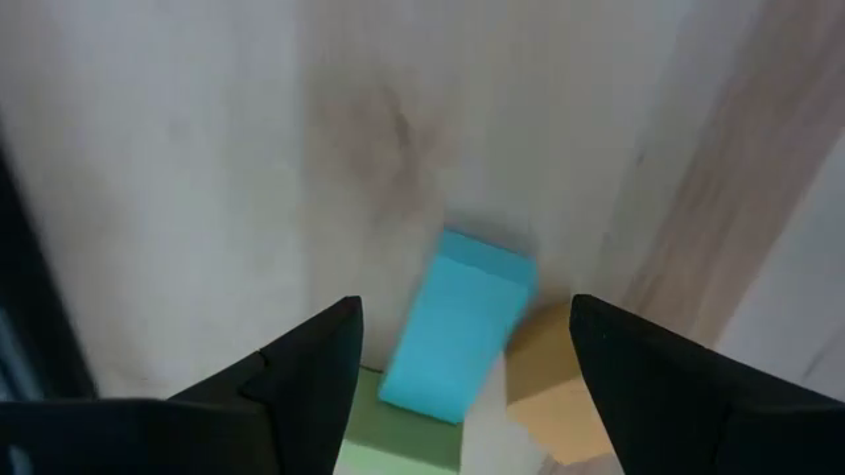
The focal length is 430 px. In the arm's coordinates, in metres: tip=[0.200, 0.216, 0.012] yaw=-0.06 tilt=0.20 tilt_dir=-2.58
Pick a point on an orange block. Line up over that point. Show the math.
Orange block: at (548, 397)
Spot straight below the gripper: (468, 298)
Error right in the image ≈ 0.022 m
Error up in the image ≈ -0.020 m
Image right, in the arm's axes = (cos(yaw), sin(yaw)) = (cos(-0.06), sin(-0.06)) = (0.998, -0.060)
Image up, in the arm's axes = (-sin(yaw), cos(yaw)) = (0.060, 0.998)
Move = error right × image right + error up × image up = 0.022 × (0.998, -0.060) + (-0.020) × (0.060, 0.998) = (0.021, -0.021) m
Goal = tip + move = (0.200, 0.216) + (0.021, -0.021) = (0.221, 0.195) m
Distance to move = √(0.021² + (-0.021)²) = 0.030 m
Already lined up (within 0.02 m)? 0.030 ≥ 0.02, so no
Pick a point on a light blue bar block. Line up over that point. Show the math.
Light blue bar block: at (456, 323)
Spot straight below the gripper: (468, 298)
Error right in the image ≈ -0.004 m
Error up in the image ≈ -0.008 m
Image right, in the arm's axes = (cos(yaw), sin(yaw)) = (cos(-0.06), sin(-0.06)) = (0.998, -0.060)
Image up, in the arm's axes = (-sin(yaw), cos(yaw)) = (0.060, 0.998)
Move = error right × image right + error up × image up = -0.004 × (0.998, -0.060) + (-0.008) × (0.060, 0.998) = (-0.004, -0.008) m
Goal = tip + move = (0.200, 0.216) + (-0.004, -0.008) = (0.196, 0.208) m
Distance to move = √((-0.004)² + (-0.008)²) = 0.009 m
Already lined up (within 0.02 m)? 0.009 < 0.02, so yes
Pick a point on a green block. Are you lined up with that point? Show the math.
Green block: at (398, 442)
Spot straight below the gripper: (468, 298)
Error right in the image ≈ -0.020 m
Error up in the image ≈ -0.049 m
Image right, in the arm's axes = (cos(yaw), sin(yaw)) = (cos(-0.06), sin(-0.06)) = (0.998, -0.060)
Image up, in the arm's axes = (-sin(yaw), cos(yaw)) = (0.060, 0.998)
Move = error right × image right + error up × image up = -0.020 × (0.998, -0.060) + (-0.049) × (0.060, 0.998) = (-0.023, -0.048) m
Goal = tip + move = (0.200, 0.216) + (-0.023, -0.048) = (0.177, 0.168) m
Distance to move = √((-0.023)² + (-0.048)²) = 0.053 m
Lined up (within 0.02 m)? 0.053 ≥ 0.02, so no
